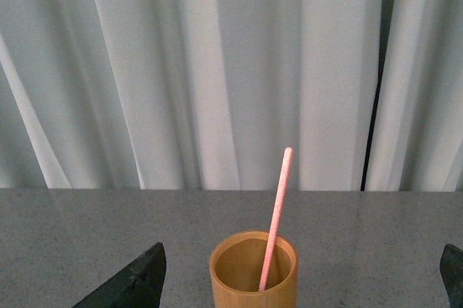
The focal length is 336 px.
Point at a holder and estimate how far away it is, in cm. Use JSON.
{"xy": [253, 302], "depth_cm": 27.8}
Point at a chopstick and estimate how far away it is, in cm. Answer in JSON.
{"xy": [276, 216], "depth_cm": 32.4}
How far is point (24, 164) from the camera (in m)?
0.688
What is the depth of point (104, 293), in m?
0.077
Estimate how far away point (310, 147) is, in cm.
60.9
